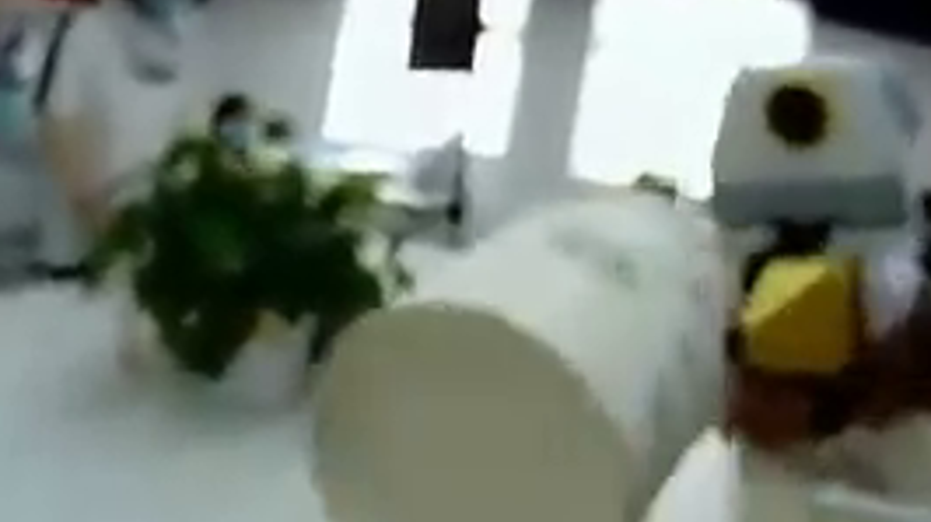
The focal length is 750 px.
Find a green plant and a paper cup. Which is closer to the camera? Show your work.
Green plant: pixel (243, 239), depth ≈ 72.2 cm
Paper cup: pixel (509, 415), depth ≈ 9.3 cm
Comparison: 9.3 < 72.2
Closer to the camera: paper cup
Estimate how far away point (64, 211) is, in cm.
134.0
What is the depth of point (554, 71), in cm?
523.0
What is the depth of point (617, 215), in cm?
14.4
